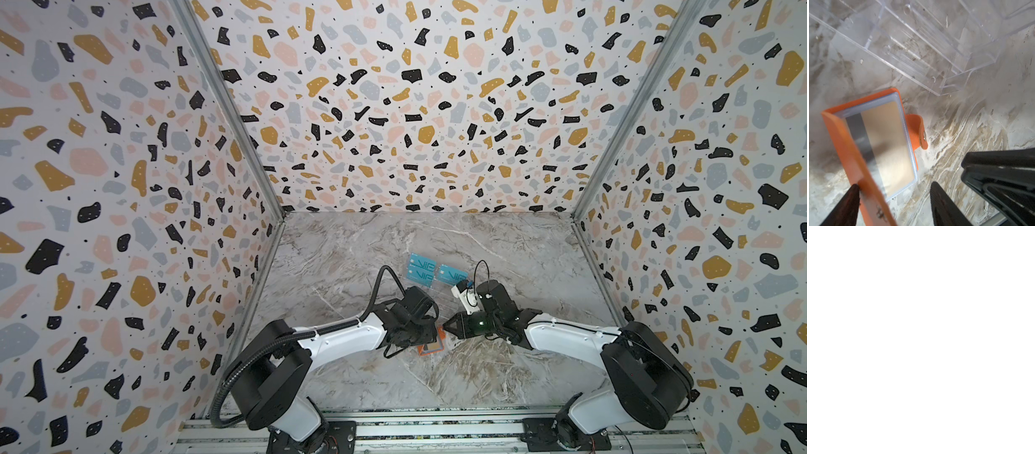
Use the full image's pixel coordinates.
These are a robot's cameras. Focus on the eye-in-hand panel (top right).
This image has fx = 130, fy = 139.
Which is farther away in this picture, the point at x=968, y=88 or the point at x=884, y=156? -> point at x=968, y=88
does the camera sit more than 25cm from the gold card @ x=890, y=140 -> no
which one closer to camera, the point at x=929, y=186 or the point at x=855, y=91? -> point at x=855, y=91
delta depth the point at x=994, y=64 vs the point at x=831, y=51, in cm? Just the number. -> 13.2
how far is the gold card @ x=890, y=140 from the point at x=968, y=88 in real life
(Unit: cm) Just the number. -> 13.5
